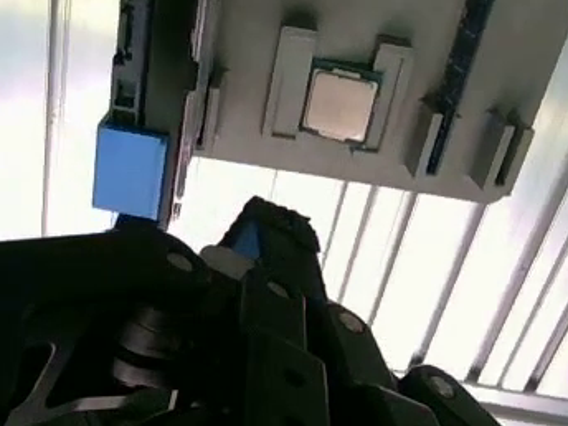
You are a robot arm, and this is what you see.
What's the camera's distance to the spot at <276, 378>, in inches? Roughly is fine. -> 4 inches.
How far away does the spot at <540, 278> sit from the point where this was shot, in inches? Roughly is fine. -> 16 inches.
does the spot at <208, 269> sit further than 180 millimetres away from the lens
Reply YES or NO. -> NO.
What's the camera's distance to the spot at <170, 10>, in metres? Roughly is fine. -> 0.18 metres.
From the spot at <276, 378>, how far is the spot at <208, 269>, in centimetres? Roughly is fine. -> 3 centimetres.
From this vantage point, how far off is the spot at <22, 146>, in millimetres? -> 357 millimetres.
